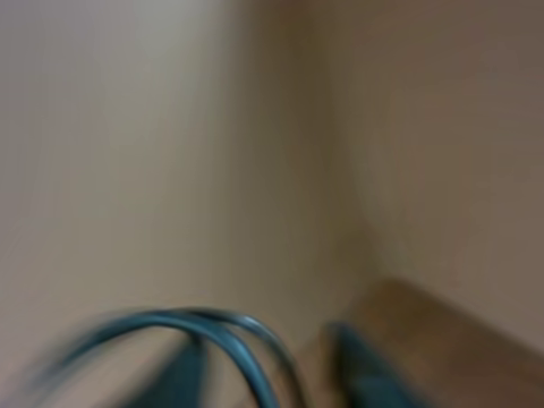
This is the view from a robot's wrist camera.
Question: Give the depth of the spot at pixel (530, 31) relative to the camera.
1. 20 cm 2. 12 cm 3. 54 cm 4. 33 cm
Answer: 4. 33 cm

Question: Where along the depth axis is the spot at pixel (36, 258), counting from the camera?
1. 44 cm 2. 28 cm
Answer: 1. 44 cm

Question: How far is the spot at pixel (51, 143) from me, looking through this camera?
1. 42 cm 2. 66 cm
Answer: 1. 42 cm

Question: Tell me the distance from the viewpoint to the spot at pixel (423, 155).
1. 78 cm 2. 117 cm 3. 52 cm
Answer: 3. 52 cm

Question: Please verify whether the lens is less than 80 cm from the spot at pixel (520, 60).
1. No 2. Yes
Answer: 2. Yes

Question: how far apart the spot at pixel (467, 309) and the spot at pixel (520, 60)
1. 79 cm 2. 44 cm
Answer: 2. 44 cm

